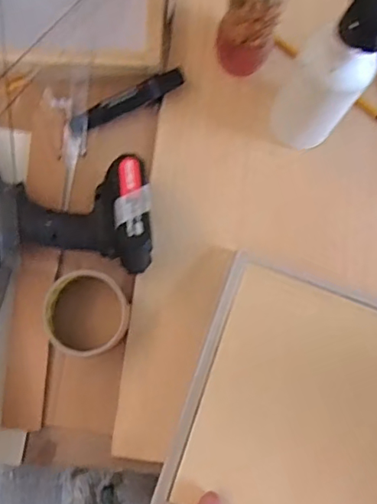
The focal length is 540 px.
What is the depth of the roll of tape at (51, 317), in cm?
54.5
